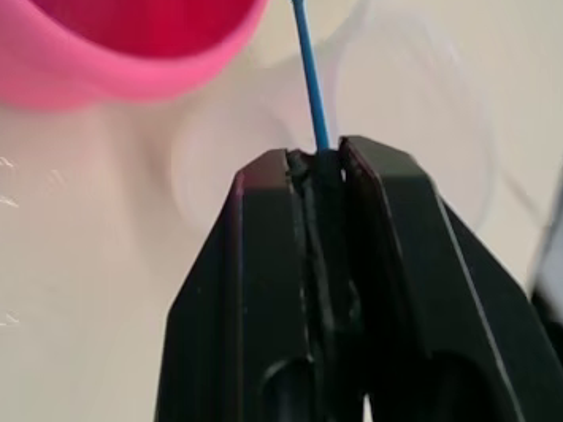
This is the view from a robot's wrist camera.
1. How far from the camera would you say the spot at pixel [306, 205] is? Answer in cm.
Its depth is about 7.8 centimeters.
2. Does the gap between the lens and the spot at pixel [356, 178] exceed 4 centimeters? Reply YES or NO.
YES
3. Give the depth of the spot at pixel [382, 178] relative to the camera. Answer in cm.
Estimated at 7.3 centimeters.
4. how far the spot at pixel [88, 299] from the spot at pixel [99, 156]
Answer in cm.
My estimate is 5.7 centimeters.
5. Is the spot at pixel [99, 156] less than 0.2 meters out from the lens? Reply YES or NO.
NO
